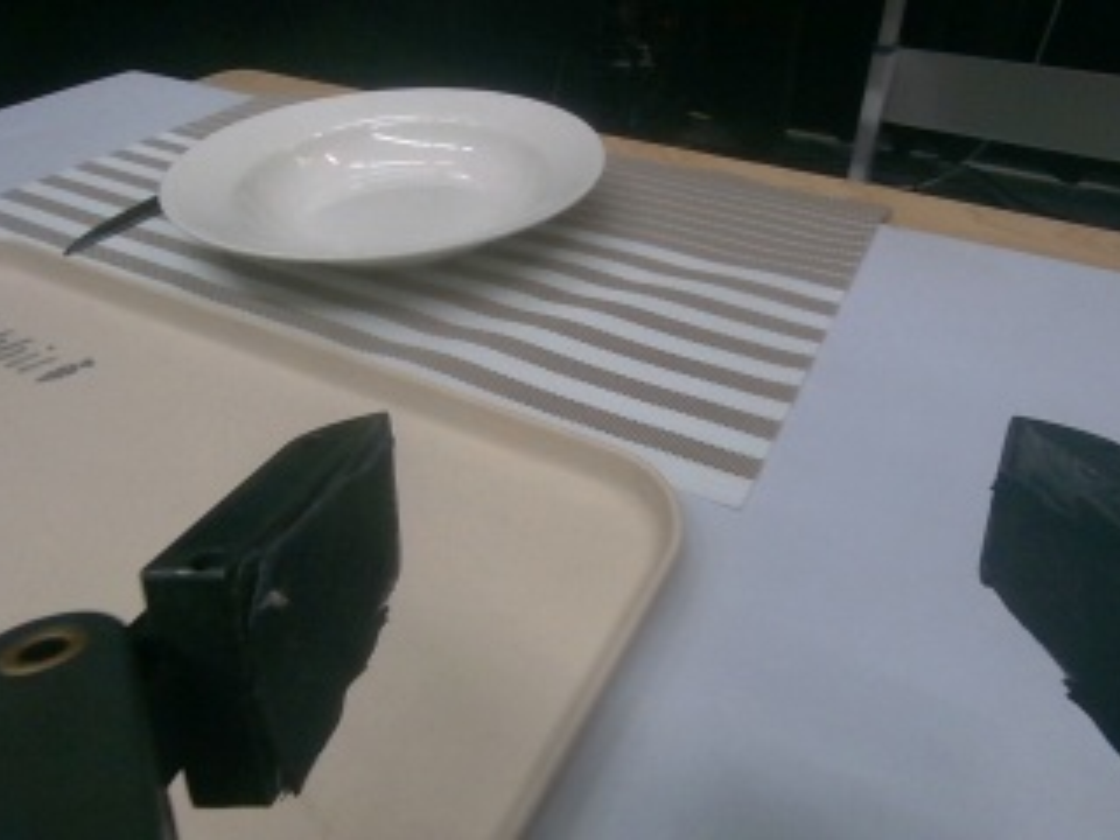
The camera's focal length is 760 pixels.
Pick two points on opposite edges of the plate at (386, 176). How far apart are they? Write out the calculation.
Physical span ≈ 20.8 cm
Opposite edges: (162, 195), (605, 161)
Span in the image = √((605 - 162)² + (195 - 161)²) = 444 px
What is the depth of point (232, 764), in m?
0.07
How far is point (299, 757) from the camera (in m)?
0.07
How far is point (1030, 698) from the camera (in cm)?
19.8
